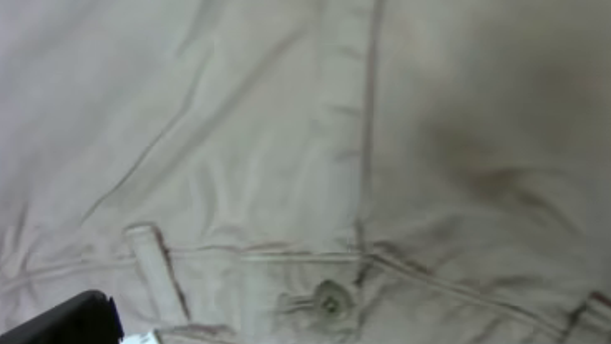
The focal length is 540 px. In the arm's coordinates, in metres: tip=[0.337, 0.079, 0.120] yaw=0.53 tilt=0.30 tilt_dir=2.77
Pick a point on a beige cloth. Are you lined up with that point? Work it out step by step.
Beige cloth: at (327, 70)
Spot straight below the gripper: (430, 151)
Error right in the image ≈ -0.044 m
Error up in the image ≈ 0.032 m
Image right, in the arm's axes = (cos(yaw), sin(yaw)) = (cos(0.53), sin(0.53)) = (0.863, 0.506)
Image up, in the arm's axes = (-sin(yaw), cos(yaw)) = (-0.506, 0.863)
Move = error right × image right + error up × image up = -0.044 × (0.863, 0.506) + 0.032 × (-0.506, 0.863) = (-0.054, 0.005) m
Target = tip + move = (0.337, 0.079) + (-0.054, 0.005) = (0.283, 0.084) m
Distance to move = √((-0.054)² + 0.005²) = 0.054 m
Lined up (within 0.02 m)? 0.054 ≥ 0.02, so no
